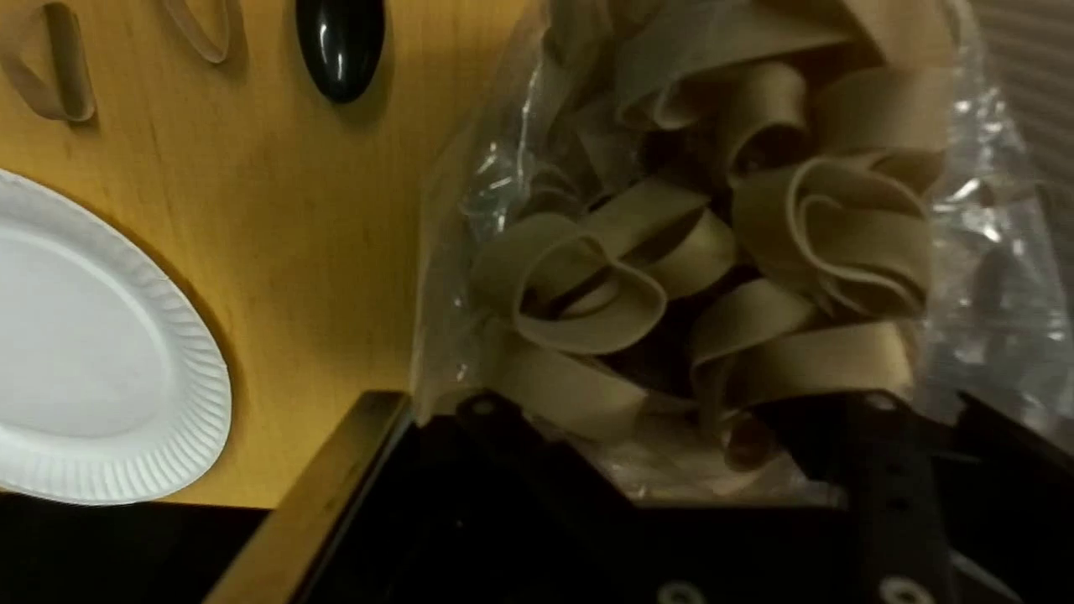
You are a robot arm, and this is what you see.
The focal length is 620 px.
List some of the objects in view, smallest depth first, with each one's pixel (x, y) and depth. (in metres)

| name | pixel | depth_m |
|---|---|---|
| black glossy oval object | [341, 42] | 0.237 |
| beige rubber band | [74, 101] | 0.269 |
| white paper plate | [114, 389] | 0.354 |

